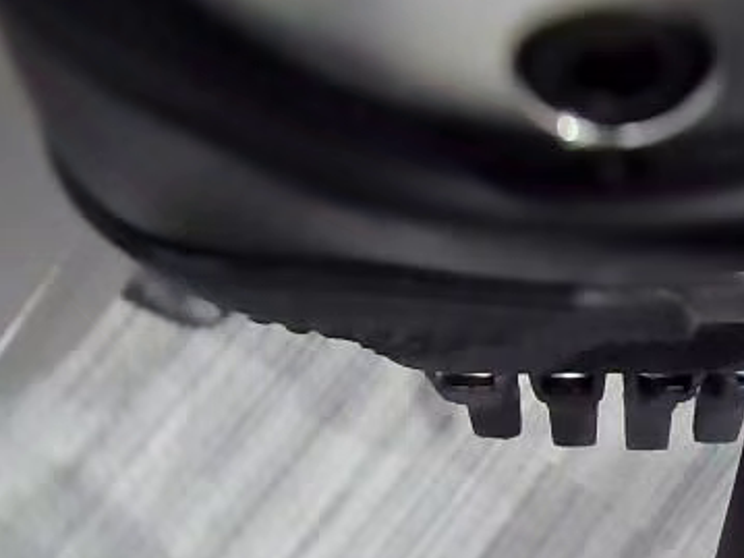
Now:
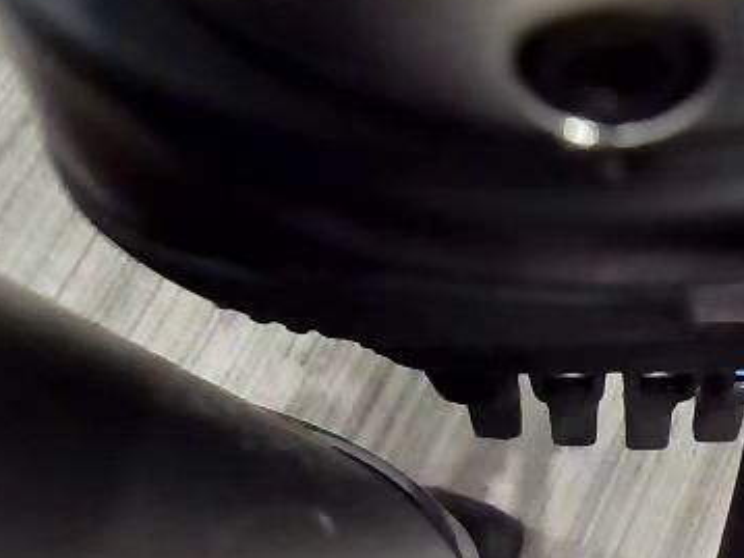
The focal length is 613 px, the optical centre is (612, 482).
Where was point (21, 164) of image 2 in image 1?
hidden
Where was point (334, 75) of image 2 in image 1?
on the gripper
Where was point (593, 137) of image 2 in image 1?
moved
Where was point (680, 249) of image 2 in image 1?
on the gripper
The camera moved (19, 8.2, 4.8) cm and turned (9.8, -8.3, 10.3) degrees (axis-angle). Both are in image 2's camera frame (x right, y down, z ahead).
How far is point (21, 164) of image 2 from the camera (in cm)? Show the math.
In image 1: hidden, so can't triangulate
Depth ≈ 50.4 cm
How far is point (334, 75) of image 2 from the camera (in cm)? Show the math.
In image 1: it moves with the camera, so can't triangulate
Depth ≈ 4.1 cm
